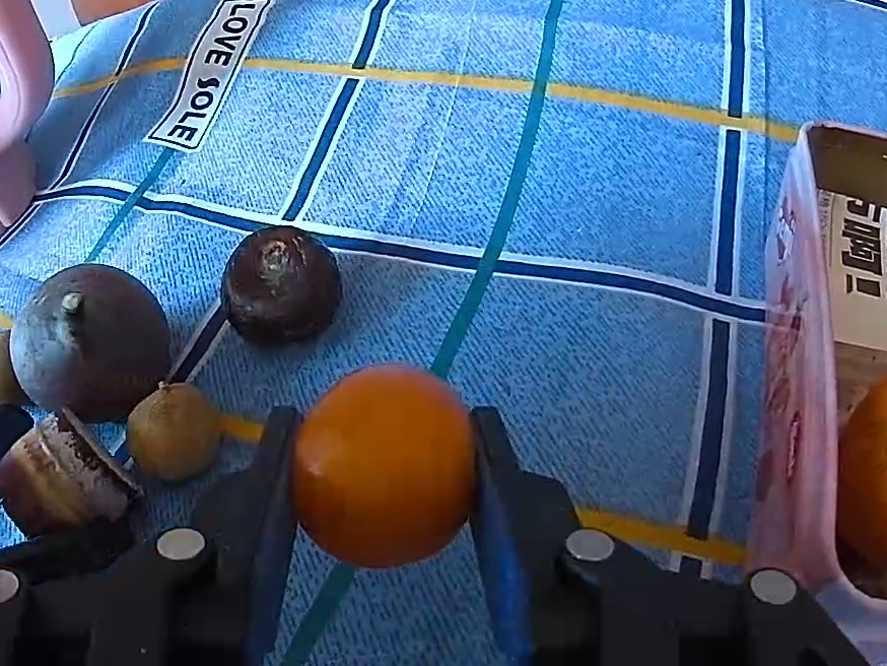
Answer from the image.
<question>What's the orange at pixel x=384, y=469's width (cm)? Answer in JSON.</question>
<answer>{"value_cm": 3.1}</answer>
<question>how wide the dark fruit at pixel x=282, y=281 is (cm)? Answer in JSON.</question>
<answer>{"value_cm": 3.7}</answer>
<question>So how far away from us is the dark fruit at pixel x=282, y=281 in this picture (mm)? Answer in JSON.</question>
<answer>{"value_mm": 185}</answer>
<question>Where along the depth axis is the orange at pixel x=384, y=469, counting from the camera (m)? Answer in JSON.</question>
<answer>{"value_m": 0.096}</answer>
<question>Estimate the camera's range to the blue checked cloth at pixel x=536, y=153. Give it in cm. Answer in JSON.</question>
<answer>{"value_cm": 22.1}</answer>
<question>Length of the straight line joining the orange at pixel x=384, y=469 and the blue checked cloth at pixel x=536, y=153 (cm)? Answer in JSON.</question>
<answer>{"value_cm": 15.6}</answer>
